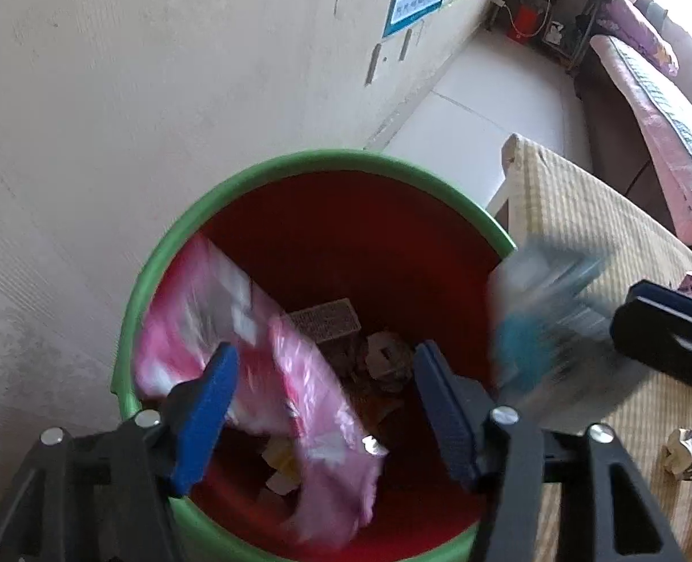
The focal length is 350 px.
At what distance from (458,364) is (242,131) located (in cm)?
30.5

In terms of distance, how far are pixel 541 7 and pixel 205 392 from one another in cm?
273.4

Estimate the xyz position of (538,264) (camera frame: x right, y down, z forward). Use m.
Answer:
(0.076, -0.006, 0.123)

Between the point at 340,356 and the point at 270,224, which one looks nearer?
the point at 270,224

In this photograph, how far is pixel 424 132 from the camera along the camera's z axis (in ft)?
3.366

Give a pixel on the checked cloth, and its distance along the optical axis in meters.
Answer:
(588, 220), 0.292 meters

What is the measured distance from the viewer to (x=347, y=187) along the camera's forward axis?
0.233m

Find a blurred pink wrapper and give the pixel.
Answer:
[309,414]

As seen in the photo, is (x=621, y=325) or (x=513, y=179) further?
(x=513, y=179)

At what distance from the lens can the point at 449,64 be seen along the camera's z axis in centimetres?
126.1

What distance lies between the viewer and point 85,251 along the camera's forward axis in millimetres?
214

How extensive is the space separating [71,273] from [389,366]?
28.9cm

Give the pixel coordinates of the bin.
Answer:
(160, 266)

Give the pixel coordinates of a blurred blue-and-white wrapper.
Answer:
[543,334]

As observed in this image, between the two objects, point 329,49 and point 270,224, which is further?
point 329,49

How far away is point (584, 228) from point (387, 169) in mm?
219

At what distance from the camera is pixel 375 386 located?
1.083ft

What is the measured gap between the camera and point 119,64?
153 millimetres

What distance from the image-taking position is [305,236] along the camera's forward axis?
0.877 ft

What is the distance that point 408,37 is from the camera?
61.8 centimetres

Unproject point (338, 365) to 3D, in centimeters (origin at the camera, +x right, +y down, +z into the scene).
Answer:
(-0.7, 8.3, 34.1)
